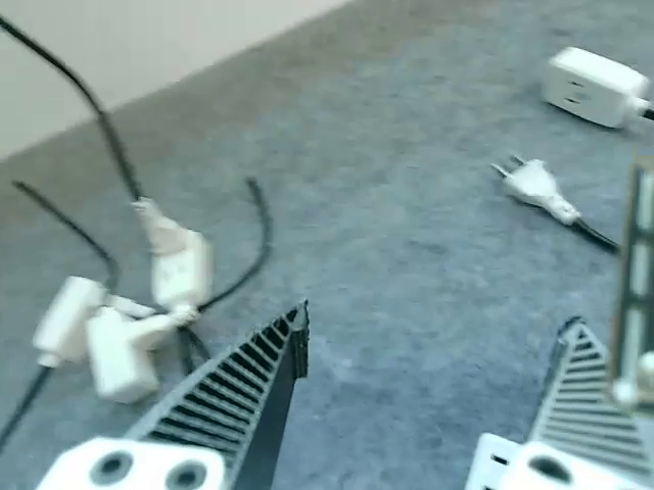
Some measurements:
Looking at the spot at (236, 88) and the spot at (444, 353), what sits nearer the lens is the spot at (444, 353).
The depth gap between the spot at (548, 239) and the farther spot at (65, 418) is 0.039 m.
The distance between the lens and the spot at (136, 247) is 0.344 m.
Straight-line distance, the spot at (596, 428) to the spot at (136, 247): 0.323 m.
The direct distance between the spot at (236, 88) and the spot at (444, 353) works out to 0.310 m.
